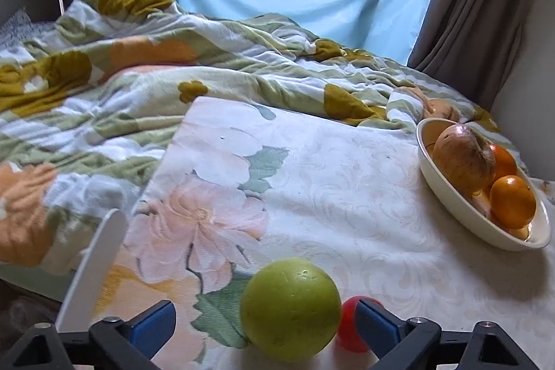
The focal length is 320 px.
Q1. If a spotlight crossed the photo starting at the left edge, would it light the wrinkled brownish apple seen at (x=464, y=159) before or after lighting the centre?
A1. after

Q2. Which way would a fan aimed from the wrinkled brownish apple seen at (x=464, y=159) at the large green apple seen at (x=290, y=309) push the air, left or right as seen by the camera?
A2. left

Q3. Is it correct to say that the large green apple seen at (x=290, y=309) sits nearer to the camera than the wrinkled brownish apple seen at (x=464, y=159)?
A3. yes

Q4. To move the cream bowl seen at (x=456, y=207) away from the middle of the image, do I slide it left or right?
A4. right

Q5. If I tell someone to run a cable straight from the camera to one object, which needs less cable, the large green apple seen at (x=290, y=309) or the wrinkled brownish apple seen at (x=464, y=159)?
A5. the large green apple

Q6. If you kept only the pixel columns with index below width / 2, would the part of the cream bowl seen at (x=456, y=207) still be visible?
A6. no

